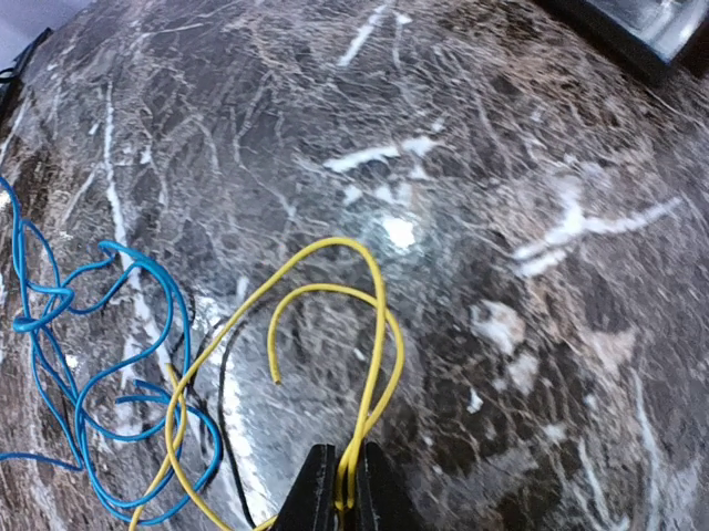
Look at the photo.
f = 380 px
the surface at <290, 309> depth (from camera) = 11.8 centimetres
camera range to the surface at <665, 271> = 9.0 centimetres
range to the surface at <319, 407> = 10.5 centimetres
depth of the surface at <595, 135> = 11.1 centimetres
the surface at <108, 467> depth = 11.5 centimetres
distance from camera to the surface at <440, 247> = 11.3 centimetres
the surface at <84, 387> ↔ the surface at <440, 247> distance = 14.7 centimetres
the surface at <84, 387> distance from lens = 12.6 centimetres
